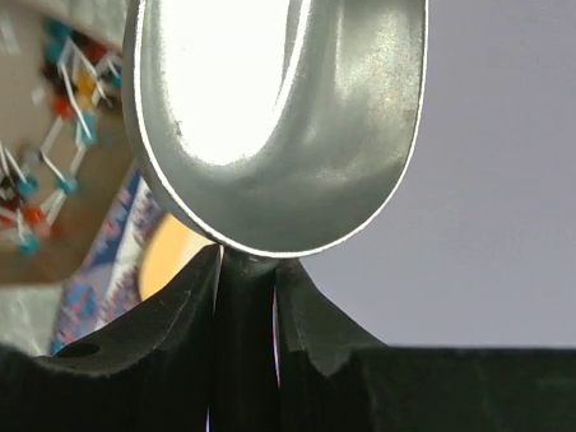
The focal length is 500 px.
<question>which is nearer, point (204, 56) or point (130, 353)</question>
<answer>Point (130, 353)</answer>
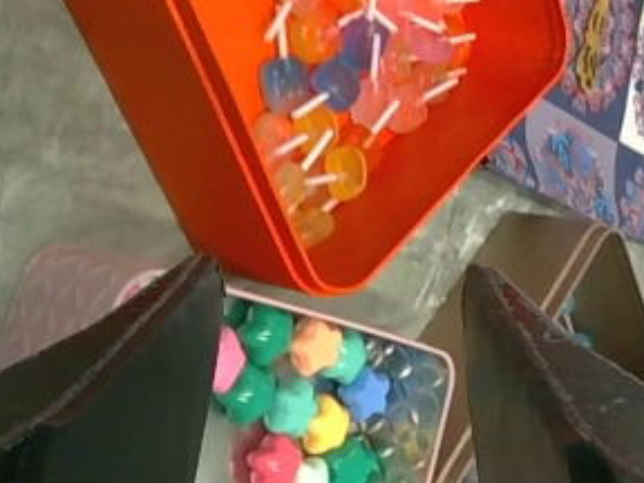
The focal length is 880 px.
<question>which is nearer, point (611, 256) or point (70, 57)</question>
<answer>Point (70, 57)</answer>
